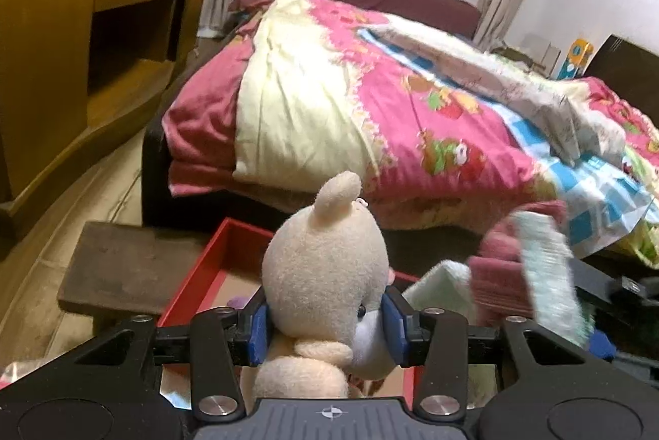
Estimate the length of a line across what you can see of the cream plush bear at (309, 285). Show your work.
Physical span ~ 4.3 cm
Edge pixels: (263, 285), (386, 285)
Span in the image = 386 - 263 = 123 px
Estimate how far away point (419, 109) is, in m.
0.53
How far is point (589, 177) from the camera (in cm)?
63.9
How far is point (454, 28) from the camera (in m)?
2.53
